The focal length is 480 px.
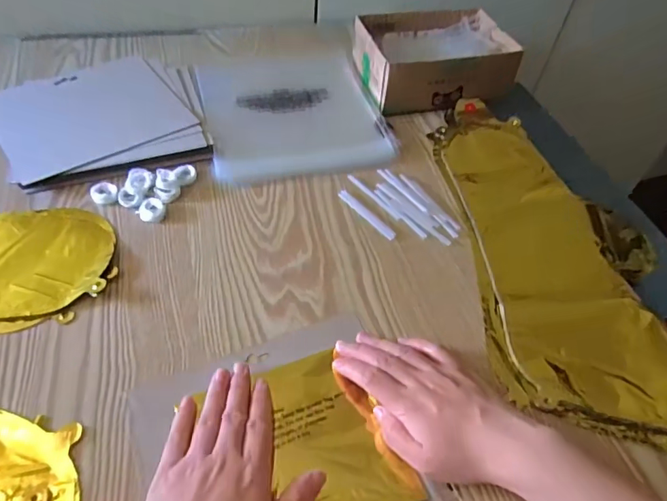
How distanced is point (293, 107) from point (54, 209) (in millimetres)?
301

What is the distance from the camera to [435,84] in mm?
607

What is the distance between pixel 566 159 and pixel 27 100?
0.675 m

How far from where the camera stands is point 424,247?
0.481 m

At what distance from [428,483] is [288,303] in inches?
7.17

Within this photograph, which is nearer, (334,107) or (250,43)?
(334,107)

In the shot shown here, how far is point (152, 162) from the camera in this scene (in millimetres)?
520

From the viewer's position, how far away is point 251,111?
1.973ft

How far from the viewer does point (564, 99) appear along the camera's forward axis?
0.928 meters

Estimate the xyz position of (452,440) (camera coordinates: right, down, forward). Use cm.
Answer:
(8.0, 12.7, 32.3)

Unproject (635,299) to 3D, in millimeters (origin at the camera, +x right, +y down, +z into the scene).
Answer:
(285, 46, 459)

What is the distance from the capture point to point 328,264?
461 mm

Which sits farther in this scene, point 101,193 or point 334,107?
point 334,107

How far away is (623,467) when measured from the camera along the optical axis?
356 millimetres

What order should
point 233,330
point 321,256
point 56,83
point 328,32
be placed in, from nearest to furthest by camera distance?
point 233,330 < point 321,256 < point 56,83 < point 328,32

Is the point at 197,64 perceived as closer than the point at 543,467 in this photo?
No

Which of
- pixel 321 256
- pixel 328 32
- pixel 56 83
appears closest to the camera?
pixel 321 256

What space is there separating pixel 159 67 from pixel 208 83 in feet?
0.248

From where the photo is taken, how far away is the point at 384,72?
0.588 meters

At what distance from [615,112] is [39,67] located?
2.975 feet

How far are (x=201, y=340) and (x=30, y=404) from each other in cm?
13.0

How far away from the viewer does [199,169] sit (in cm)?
52.7

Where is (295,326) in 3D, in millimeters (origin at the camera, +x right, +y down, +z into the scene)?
(-33, 65, 413)
